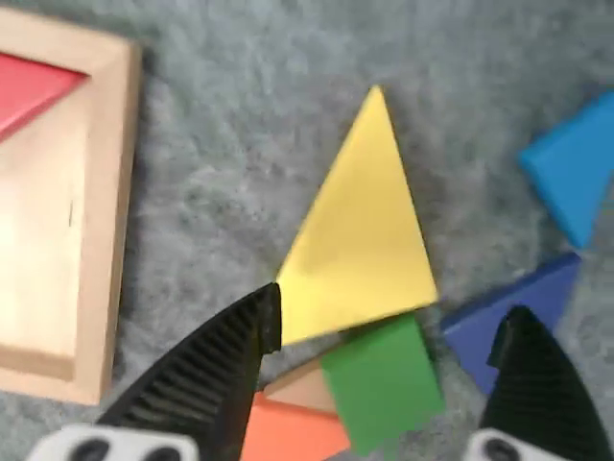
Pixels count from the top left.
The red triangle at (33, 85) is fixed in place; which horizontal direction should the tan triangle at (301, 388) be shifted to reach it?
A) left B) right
A
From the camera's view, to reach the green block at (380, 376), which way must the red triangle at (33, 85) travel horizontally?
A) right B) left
A
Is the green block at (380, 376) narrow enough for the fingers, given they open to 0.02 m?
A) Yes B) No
B
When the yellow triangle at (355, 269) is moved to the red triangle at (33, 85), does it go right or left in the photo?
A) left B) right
A
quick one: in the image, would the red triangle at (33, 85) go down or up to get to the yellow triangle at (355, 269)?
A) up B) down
B
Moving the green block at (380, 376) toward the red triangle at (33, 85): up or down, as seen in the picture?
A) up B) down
A
